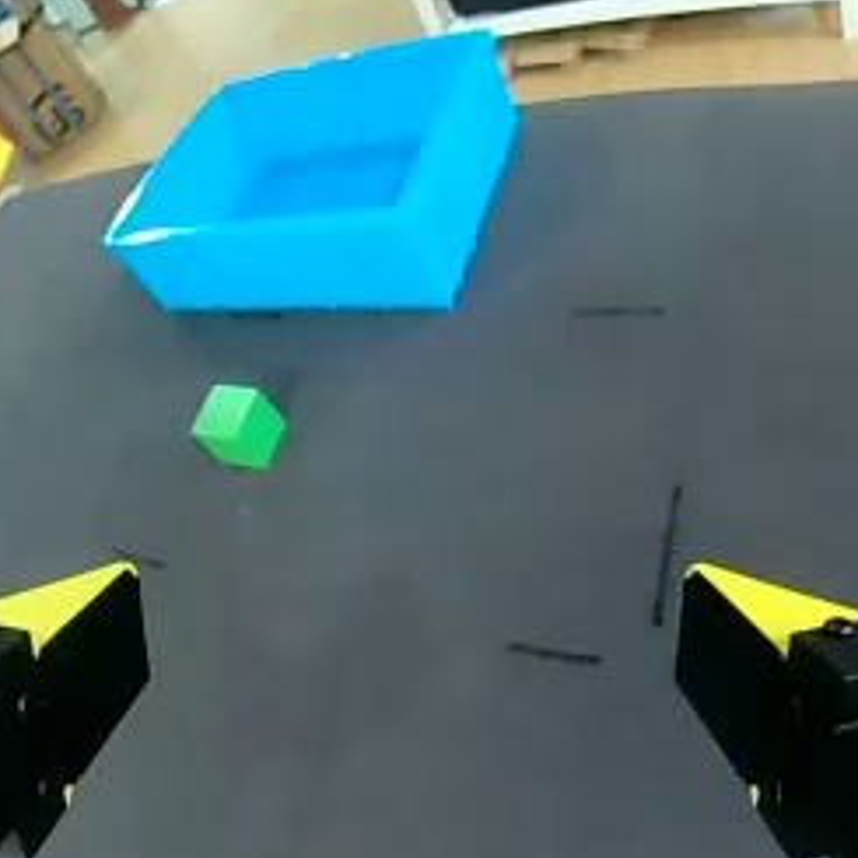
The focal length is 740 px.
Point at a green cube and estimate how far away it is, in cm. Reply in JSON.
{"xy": [239, 425], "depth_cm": 34.9}
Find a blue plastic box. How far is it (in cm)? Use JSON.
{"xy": [316, 187], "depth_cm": 50.9}
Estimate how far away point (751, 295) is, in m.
0.32
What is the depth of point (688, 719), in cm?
21.6
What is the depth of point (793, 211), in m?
0.34
